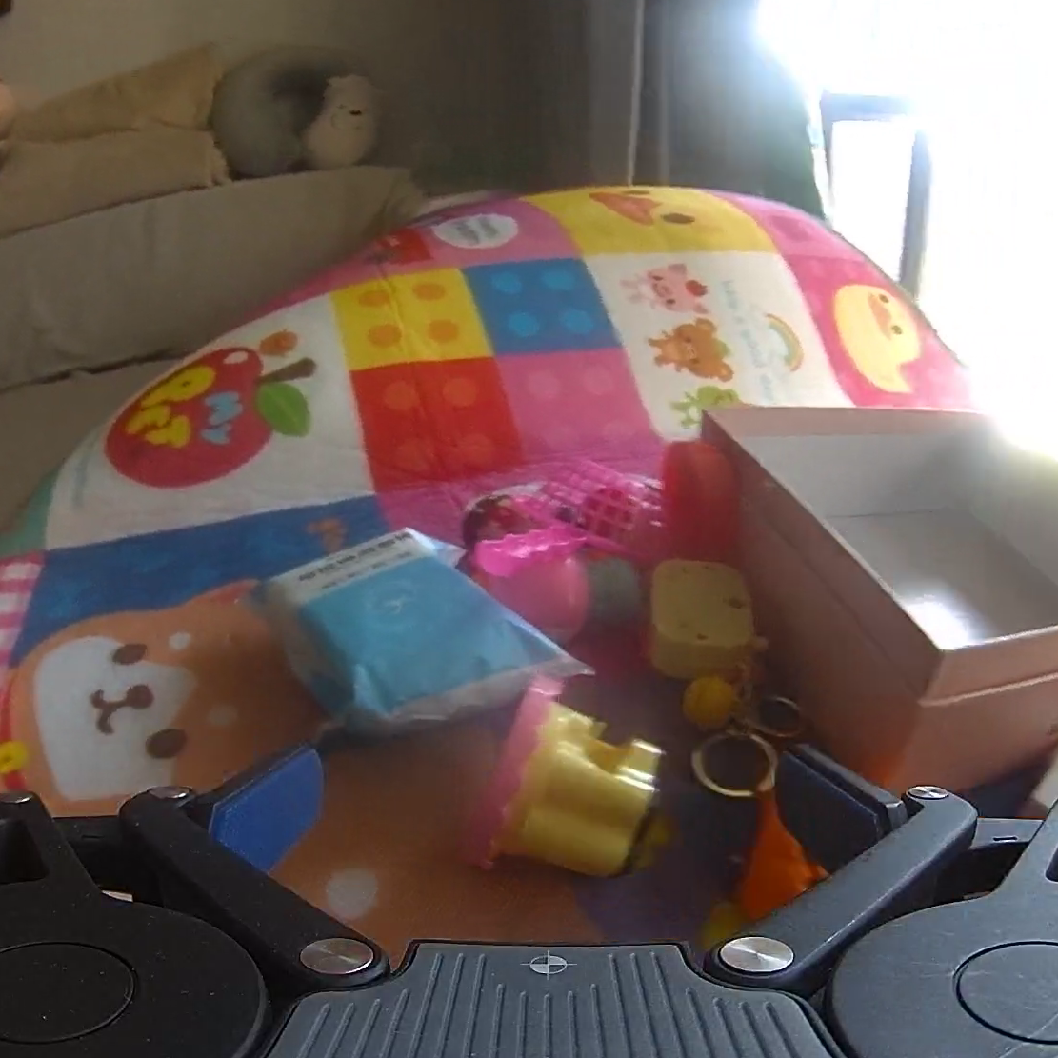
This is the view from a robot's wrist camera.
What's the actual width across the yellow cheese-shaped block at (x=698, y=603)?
approx. 3.9 cm
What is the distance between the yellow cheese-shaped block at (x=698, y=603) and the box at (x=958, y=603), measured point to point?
approx. 15.2 cm
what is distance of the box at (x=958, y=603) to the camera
approx. 30.9 cm
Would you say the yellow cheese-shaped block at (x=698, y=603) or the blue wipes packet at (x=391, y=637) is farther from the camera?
the yellow cheese-shaped block
